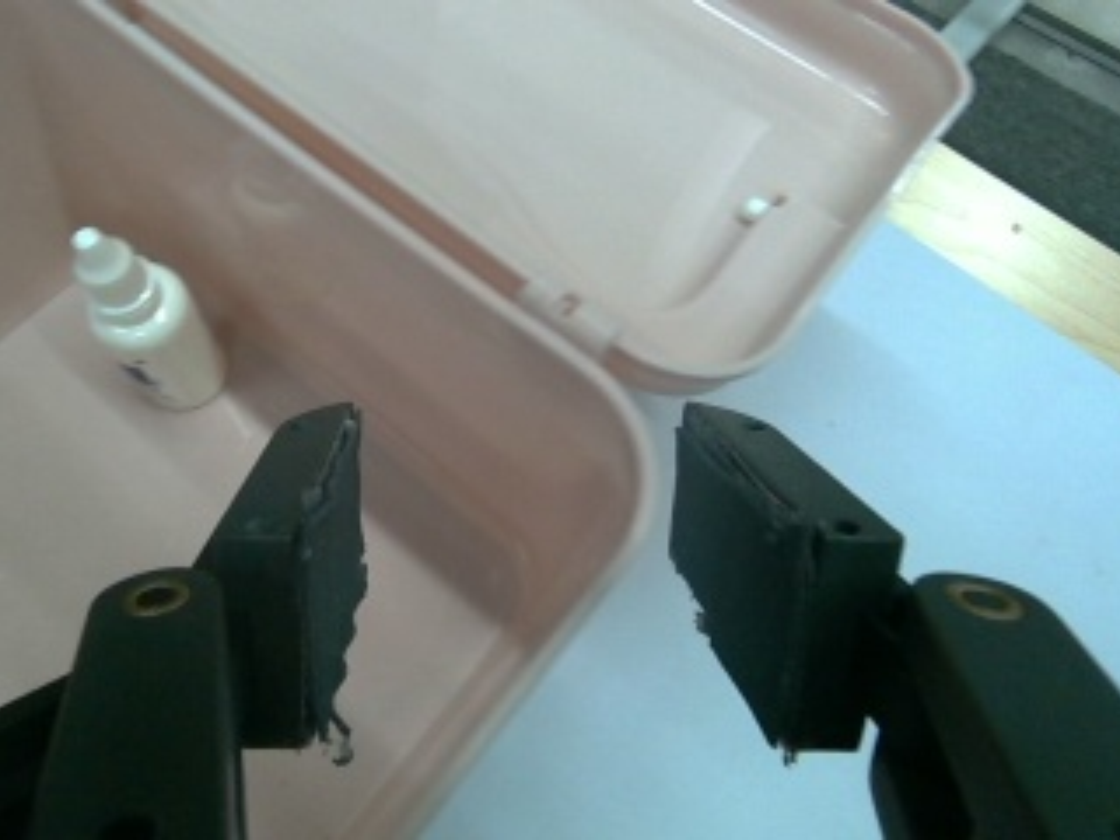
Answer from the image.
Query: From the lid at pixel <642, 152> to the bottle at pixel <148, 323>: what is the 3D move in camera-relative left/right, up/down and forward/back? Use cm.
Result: Left by 14.1 cm, down by 4.6 cm, forward by 1.2 cm
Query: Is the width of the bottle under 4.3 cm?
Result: Yes
